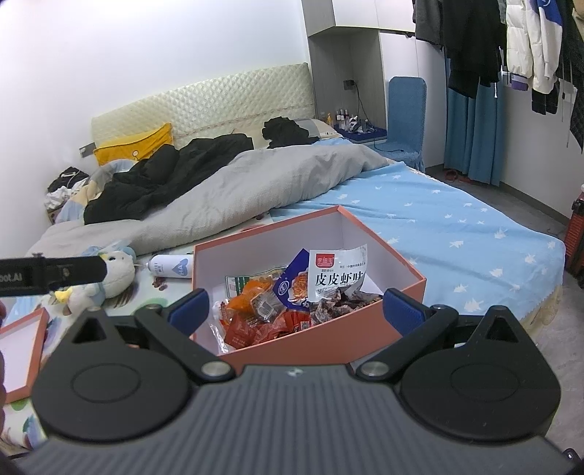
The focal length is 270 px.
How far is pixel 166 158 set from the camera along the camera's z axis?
100.1 centimetres

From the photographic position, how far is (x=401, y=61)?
1.700 metres

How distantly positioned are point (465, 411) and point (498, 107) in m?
2.394

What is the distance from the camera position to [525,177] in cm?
161.7

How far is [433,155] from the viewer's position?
222.5 centimetres

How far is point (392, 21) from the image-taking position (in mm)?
1505

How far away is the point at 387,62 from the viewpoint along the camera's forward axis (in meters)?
1.674

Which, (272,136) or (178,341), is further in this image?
(272,136)

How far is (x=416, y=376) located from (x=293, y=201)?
831 mm

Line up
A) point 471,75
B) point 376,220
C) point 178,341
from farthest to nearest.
point 471,75
point 376,220
point 178,341

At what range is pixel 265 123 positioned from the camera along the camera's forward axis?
173.4cm

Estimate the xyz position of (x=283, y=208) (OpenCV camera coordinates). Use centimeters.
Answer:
(-4.1, -5.8, 87.5)

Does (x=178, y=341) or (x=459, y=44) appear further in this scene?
(x=459, y=44)

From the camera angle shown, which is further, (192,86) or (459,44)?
(192,86)

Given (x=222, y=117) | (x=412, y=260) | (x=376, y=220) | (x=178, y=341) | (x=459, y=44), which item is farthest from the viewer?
(x=222, y=117)

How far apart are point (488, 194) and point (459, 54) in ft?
4.403

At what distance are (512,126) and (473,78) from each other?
0.933 m

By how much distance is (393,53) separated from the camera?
1.649m

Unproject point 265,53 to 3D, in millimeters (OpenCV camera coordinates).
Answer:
(-245, -1387, 1848)

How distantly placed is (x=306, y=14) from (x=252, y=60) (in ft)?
1.953

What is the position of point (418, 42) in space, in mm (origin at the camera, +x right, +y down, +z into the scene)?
(989, -1483, 1659)

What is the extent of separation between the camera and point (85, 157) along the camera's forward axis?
5.684ft

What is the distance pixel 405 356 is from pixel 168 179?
1.080 meters
